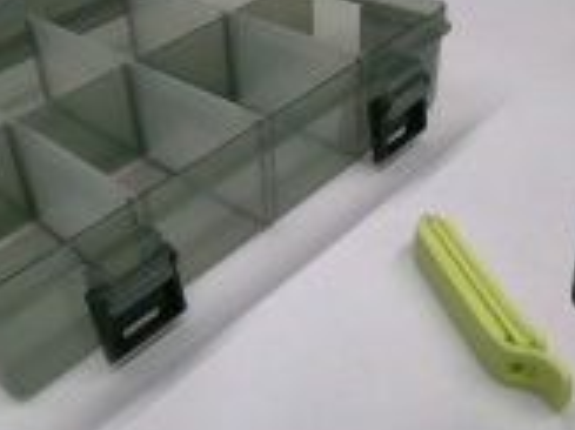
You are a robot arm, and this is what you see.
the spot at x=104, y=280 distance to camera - 18.8 cm
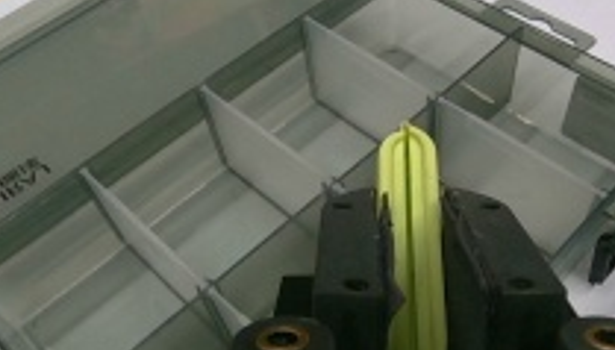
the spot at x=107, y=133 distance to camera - 26.8 cm
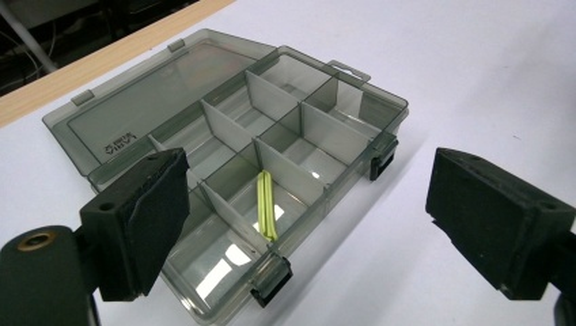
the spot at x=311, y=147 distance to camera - 24.8 cm
